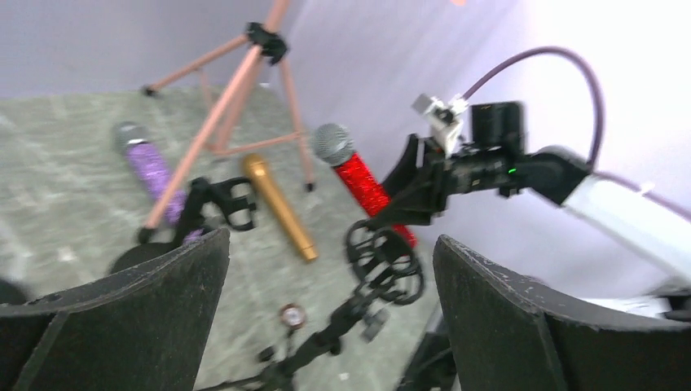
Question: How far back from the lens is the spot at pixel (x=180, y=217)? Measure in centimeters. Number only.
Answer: 36.5

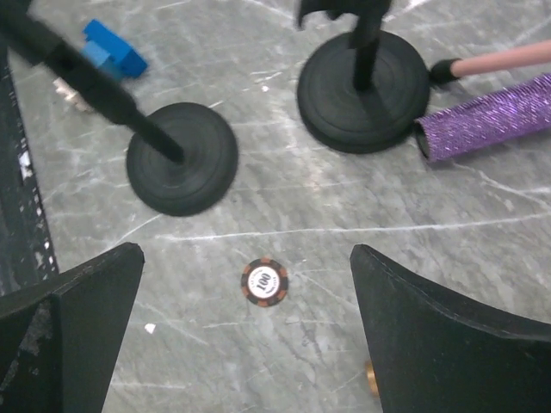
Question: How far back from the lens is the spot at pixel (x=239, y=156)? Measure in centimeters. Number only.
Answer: 34.6

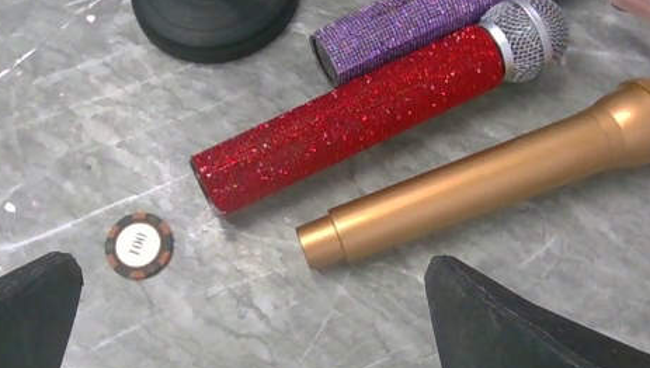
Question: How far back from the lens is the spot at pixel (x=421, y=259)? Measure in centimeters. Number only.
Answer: 35.0

